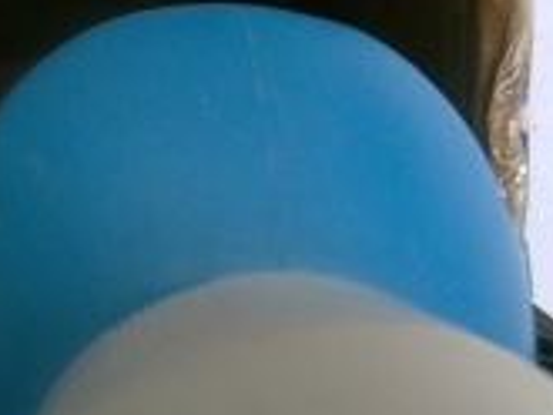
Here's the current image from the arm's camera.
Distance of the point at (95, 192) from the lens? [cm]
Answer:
8
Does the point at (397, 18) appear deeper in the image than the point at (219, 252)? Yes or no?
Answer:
yes
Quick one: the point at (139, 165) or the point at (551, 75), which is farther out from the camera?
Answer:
point at (551, 75)
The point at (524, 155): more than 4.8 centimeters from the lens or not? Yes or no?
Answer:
yes
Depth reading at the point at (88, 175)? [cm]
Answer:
8
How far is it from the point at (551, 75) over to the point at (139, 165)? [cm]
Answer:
22
